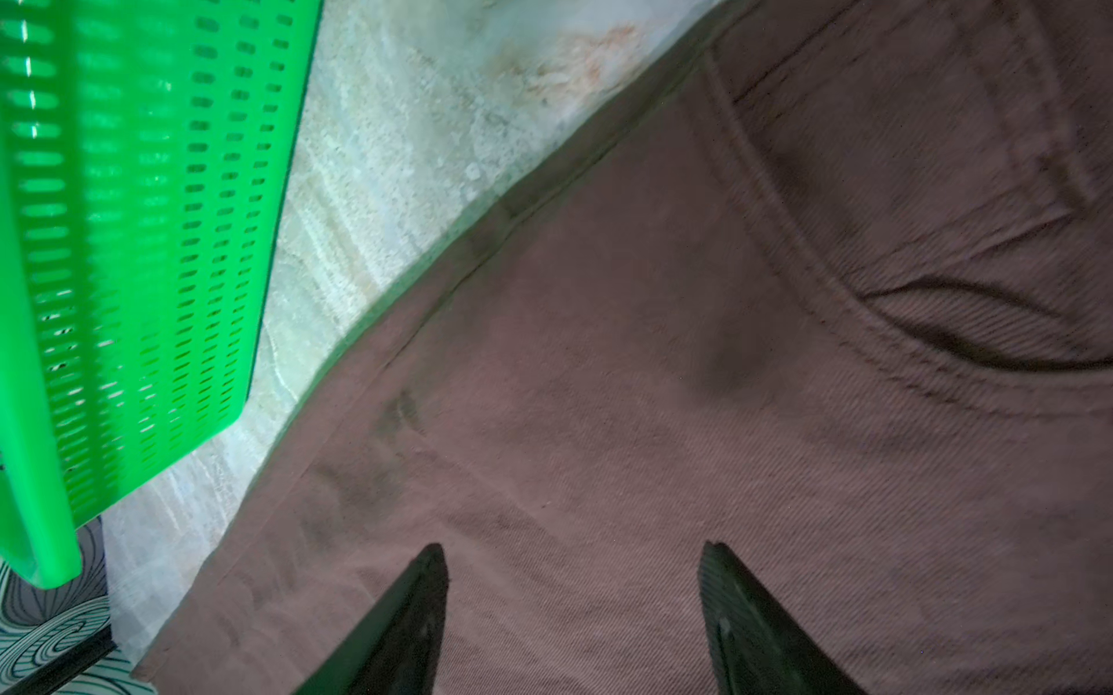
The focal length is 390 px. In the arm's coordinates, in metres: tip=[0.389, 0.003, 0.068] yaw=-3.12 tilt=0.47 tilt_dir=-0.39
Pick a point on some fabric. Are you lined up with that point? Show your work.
Fabric: at (767, 334)
Spot straight below the gripper: (626, 455)
Offset right in the picture: about 0.039 m
Offset up in the picture: about 0.045 m
Picture right, in the arm's axes = (cos(yaw), sin(yaw)) = (cos(-3.12), sin(-3.12)) = (-1.000, -0.022)
Picture up, in the arm's axes = (-sin(yaw), cos(yaw)) = (0.022, -1.000)
Move = offset right * picture right + offset up * picture up = 0.039 * (-1.000, -0.022) + 0.045 * (0.022, -1.000) = (-0.038, -0.046) m
Goal = tip + move = (0.389, 0.003) + (-0.038, -0.046) = (0.351, -0.043) m
Length of the move = sqrt((-0.038)^2 + (-0.046)^2) = 0.060 m
Lined up (within 0.02 m)? 0.060 >= 0.02, so no
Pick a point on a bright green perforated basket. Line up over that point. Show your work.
Bright green perforated basket: at (152, 95)
Spot straight below the gripper: (626, 455)
Offset right in the picture: about -0.131 m
Offset up in the picture: about 0.108 m
Picture right, in the arm's axes = (cos(yaw), sin(yaw)) = (cos(-3.12), sin(-3.12)) = (-1.000, -0.022)
Picture up, in the arm's axes = (-sin(yaw), cos(yaw)) = (0.022, -1.000)
Move = offset right * picture right + offset up * picture up = -0.131 * (-1.000, -0.022) + 0.108 * (0.022, -1.000) = (0.133, -0.105) m
Goal = tip + move = (0.389, 0.003) + (0.133, -0.105) = (0.522, -0.102) m
Length of the move = sqrt(0.133^2 + (-0.105)^2) = 0.169 m
Already lined up (within 0.02 m)? 0.169 >= 0.02, so no
